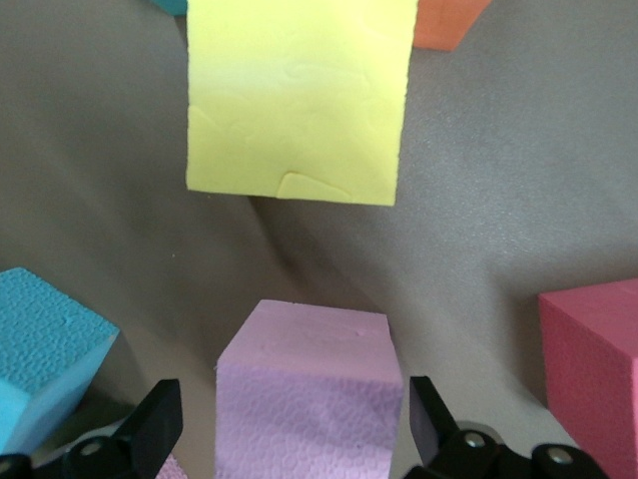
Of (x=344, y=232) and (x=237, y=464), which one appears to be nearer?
(x=237, y=464)

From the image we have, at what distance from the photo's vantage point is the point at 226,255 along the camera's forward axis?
179 mm

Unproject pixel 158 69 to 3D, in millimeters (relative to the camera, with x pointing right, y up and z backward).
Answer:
(-69, 73, -166)

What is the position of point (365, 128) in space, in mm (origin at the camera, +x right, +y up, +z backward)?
(13, 31, -108)

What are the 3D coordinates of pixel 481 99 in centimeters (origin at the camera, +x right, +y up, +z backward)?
(6.6, 5.7, -15.6)

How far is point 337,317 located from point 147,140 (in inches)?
4.48

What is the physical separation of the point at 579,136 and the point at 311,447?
0.509 ft

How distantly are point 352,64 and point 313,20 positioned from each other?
1.5cm

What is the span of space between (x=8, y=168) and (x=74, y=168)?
33 mm

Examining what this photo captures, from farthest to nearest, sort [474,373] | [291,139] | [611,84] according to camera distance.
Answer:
[474,373], [611,84], [291,139]

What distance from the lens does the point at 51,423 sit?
183mm

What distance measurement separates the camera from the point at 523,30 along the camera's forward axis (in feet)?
0.492

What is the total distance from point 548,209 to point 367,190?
9.7cm

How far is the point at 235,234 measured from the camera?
0.580 ft

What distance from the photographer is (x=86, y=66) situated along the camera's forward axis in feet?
0.552

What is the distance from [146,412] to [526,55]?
190 millimetres

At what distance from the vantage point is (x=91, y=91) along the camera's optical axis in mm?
170

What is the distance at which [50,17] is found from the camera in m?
0.166

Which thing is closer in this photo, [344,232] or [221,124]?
[221,124]

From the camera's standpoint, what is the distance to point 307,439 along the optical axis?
11.6cm

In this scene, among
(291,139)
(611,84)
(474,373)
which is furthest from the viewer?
(474,373)

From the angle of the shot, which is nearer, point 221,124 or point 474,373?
point 221,124

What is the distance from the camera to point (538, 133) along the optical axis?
0.513 ft
